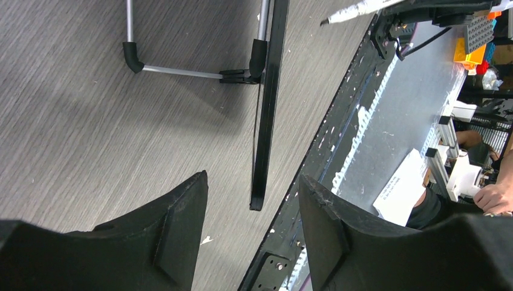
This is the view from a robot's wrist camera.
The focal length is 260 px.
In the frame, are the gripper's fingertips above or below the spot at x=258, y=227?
In the frame, the gripper's fingertips are above the spot at x=258, y=227.
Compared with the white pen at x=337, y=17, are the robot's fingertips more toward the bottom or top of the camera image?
The robot's fingertips are closer to the bottom edge than the white pen at x=337, y=17.
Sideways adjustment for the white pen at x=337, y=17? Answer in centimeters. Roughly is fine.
6cm to the right.
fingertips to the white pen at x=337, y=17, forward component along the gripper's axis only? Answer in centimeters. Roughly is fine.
It's 12cm.
